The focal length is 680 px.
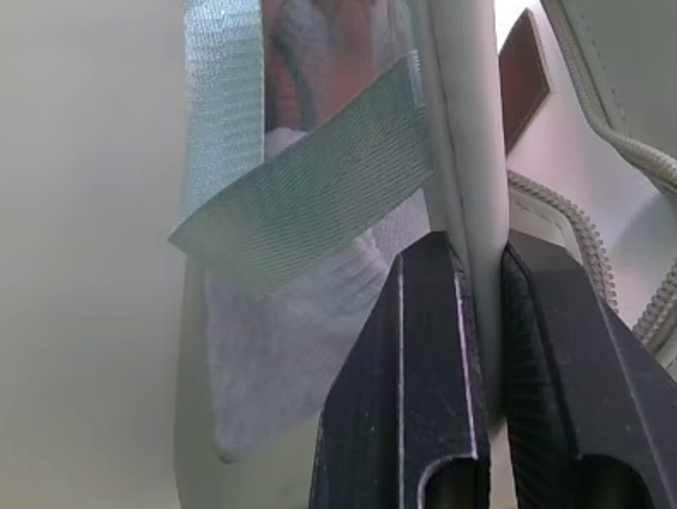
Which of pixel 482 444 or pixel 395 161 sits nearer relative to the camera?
pixel 482 444

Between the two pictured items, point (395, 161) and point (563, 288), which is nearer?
point (563, 288)

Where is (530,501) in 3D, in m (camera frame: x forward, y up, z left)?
(0.068, -0.025, -0.019)

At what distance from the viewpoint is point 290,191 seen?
12.7 cm

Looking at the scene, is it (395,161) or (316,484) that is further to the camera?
(395,161)

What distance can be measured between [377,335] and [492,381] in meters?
0.018

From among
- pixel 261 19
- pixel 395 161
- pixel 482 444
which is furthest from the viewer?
pixel 261 19

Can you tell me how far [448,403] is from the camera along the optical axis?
0.061 meters

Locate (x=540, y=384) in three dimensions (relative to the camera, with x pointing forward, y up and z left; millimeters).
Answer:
(64, -12, -19)

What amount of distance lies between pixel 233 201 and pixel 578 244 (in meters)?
0.069

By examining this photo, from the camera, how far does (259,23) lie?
178mm

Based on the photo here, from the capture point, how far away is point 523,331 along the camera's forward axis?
0.233 feet

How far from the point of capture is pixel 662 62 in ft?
0.427

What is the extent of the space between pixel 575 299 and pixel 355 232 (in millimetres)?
52

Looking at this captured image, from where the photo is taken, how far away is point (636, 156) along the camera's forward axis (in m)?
0.113

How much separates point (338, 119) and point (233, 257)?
0.153 feet

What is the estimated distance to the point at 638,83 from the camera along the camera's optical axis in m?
0.131

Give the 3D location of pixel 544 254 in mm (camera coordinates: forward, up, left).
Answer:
(79, 0, -24)

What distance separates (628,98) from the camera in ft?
0.428

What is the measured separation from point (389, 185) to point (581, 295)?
4.2cm

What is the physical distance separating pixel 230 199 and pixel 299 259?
1.9 centimetres

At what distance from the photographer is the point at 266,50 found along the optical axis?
0.579 feet

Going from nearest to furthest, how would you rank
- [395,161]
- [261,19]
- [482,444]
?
[482,444]
[395,161]
[261,19]
